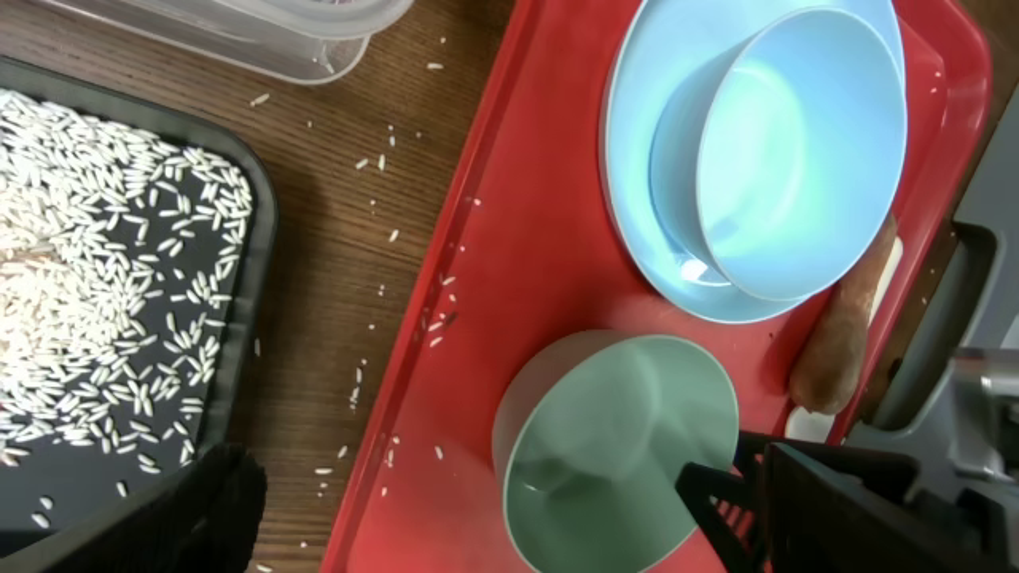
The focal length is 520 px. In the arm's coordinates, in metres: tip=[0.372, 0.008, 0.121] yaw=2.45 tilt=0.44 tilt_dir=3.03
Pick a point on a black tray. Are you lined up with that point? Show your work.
Black tray: at (72, 475)
Where the gripper would land: (391, 303)
Error right in the picture ≈ -0.117 m
Error up in the picture ≈ -0.054 m
Picture right, in the arm's axes = (cos(yaw), sin(yaw)) = (cos(2.45), sin(2.45)) = (-0.770, 0.638)
Picture up, in the arm's axes = (-sin(yaw), cos(yaw)) = (-0.638, -0.770)
Move = error right · picture right + error up · picture up = -0.117 · (-0.770, 0.638) + (-0.054) · (-0.638, -0.770) = (0.125, -0.033) m
Goal = tip + move = (0.372, 0.008) + (0.125, -0.033) = (0.497, -0.025) m
Distance to move = √(0.125² + (-0.033)²) = 0.129 m
Lined up (within 0.02 m)? 0.129 ≥ 0.02, so no
